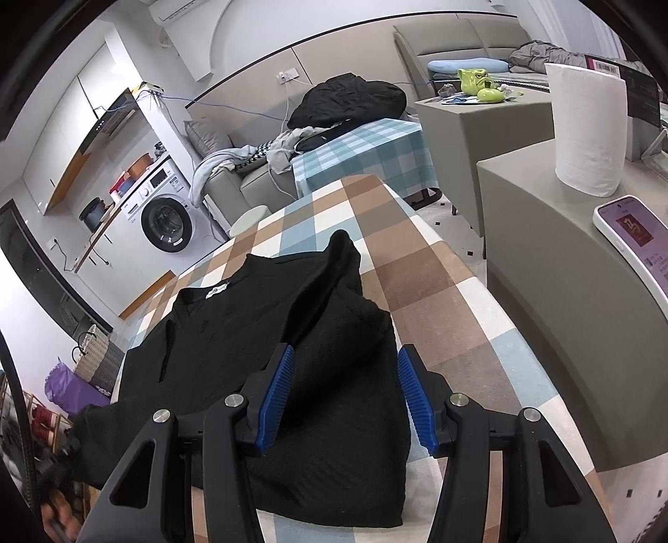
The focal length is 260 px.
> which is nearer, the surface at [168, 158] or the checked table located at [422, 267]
The checked table located at [422, 267]
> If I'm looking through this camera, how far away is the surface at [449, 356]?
199 mm
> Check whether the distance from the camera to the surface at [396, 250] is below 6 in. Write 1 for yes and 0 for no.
0
